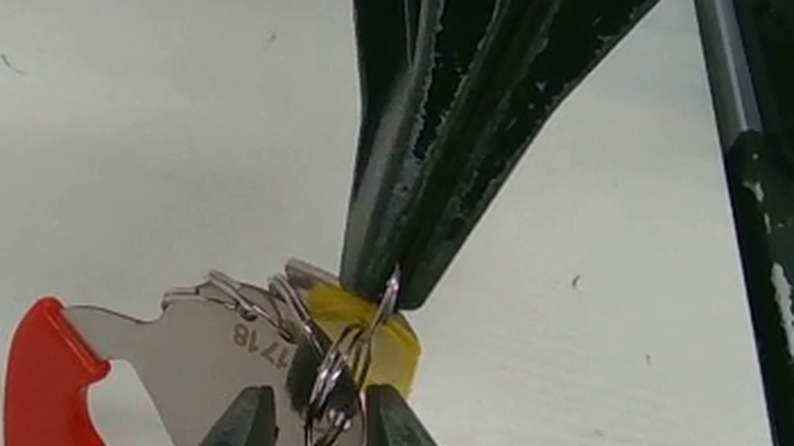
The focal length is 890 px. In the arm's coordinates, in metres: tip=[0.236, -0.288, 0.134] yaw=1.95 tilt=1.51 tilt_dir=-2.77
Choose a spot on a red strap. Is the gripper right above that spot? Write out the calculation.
Red strap: pixel (53, 442)
Spot straight below the gripper: (316, 402)
Gap right in the picture ≈ -0.051 m
Gap up in the picture ≈ 0.010 m (measured in the arm's xy plane; from this camera angle, the point appears below the landing spot)
Picture right, in the arm's axes = (cos(yaw), sin(yaw)) = (cos(1.95), sin(1.95)) = (-0.370, 0.929)
Picture up, in the arm's axes = (-sin(yaw), cos(yaw)) = (-0.929, -0.370)
Move = gap right × picture right + gap up × picture up = -0.051 × (-0.370, 0.929) + 0.010 × (-0.929, -0.370) = (0.010, -0.051) m
Target = tip + move = (0.236, -0.288) + (0.010, -0.051) = (0.246, -0.339) m
Length of the move = √(0.010² + (-0.051)²) = 0.052 m
Lined up (within 0.02 m)? 0.052 ≥ 0.02, so no
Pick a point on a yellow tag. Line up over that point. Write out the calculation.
Yellow tag: pixel (333, 306)
Spot straight below the gripper: (316, 402)
Gap right in the picture ≈ 0.001 m
Gap up in the picture ≈ 0.004 m
Picture right, in the arm's axes = (cos(yaw), sin(yaw)) = (cos(1.95), sin(1.95)) = (-0.370, 0.929)
Picture up, in the arm's axes = (-sin(yaw), cos(yaw)) = (-0.929, -0.370)
Move = gap right × picture right + gap up × picture up = 0.001 × (-0.370, 0.929) + 0.004 × (-0.929, -0.370) = (-0.004, -0.001) m
Target = tip + move = (0.236, -0.288) + (-0.004, -0.001) = (0.232, -0.289) m
Length of the move = √((-0.004)² + (-0.001)²) = 0.004 m
Already lined up (within 0.02 m)? 0.004 < 0.02, so yes
